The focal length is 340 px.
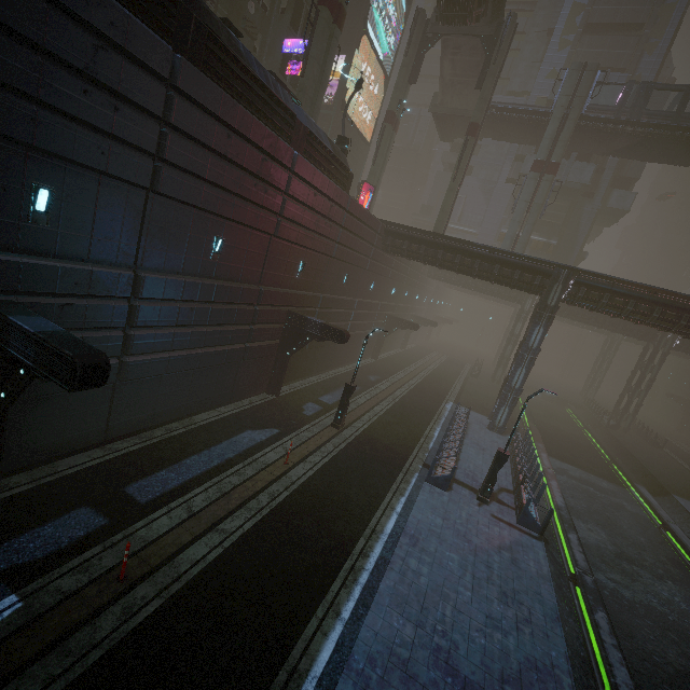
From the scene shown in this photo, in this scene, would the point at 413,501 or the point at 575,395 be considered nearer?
the point at 413,501

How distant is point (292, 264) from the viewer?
58.2ft

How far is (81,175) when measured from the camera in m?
8.41

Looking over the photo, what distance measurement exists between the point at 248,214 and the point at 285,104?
4.86 meters

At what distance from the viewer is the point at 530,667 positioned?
27.9ft

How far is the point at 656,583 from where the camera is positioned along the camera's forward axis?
1522 cm

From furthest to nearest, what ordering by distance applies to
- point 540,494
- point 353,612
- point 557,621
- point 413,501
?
point 540,494 > point 413,501 > point 557,621 > point 353,612

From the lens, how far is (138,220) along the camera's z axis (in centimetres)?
1002

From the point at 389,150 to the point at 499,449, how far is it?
2895 cm

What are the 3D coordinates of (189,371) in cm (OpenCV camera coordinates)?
(-630, 107, 1395)

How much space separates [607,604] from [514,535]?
4.01 metres

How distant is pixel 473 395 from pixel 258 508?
27770 millimetres

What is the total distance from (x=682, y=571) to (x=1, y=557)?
86.5ft

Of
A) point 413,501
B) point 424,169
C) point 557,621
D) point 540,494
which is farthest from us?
point 424,169

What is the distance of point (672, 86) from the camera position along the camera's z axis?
1135 inches

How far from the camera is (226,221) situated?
1292 cm

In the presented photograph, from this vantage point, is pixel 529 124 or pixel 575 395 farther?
pixel 575 395

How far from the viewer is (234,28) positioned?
47.4ft

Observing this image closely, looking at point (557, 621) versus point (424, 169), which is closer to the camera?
point (557, 621)

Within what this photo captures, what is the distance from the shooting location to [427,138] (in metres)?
57.6

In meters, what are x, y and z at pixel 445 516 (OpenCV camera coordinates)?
(3.92, 6.68, 13.41)

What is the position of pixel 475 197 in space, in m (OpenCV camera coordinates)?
(18.66, -20.97, 49.16)

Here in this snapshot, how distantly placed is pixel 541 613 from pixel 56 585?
12554 millimetres
